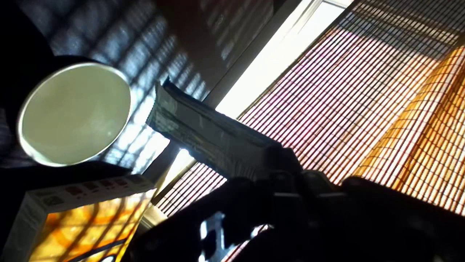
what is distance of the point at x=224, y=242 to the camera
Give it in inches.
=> 4.4
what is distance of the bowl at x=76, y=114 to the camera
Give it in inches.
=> 11.5
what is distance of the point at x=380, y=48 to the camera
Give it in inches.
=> 50.0
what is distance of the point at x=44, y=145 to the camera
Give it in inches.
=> 10.4
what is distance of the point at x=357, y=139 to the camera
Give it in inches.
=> 45.1
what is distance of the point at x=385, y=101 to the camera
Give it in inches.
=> 46.4
